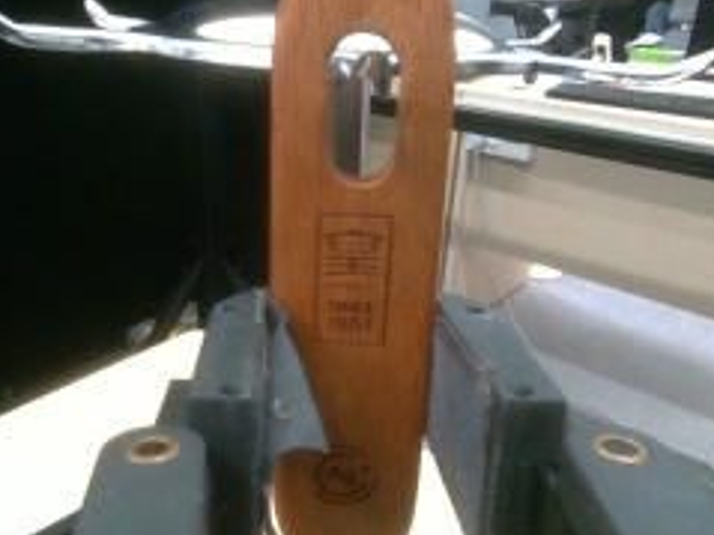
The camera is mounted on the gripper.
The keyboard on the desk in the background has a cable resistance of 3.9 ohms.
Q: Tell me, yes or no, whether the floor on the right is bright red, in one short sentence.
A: No, the floor on the right is not bright red.
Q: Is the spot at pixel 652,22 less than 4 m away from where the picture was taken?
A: yes
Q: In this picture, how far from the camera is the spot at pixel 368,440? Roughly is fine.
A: Roughly 0.1 m from the viewpoint.
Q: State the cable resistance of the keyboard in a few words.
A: 3.9 ohms
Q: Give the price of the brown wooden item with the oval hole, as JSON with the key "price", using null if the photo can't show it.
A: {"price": null}
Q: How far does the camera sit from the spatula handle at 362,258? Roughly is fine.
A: Depth: 0.1 m.
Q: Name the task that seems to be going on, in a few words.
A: Gripping a wooden handle
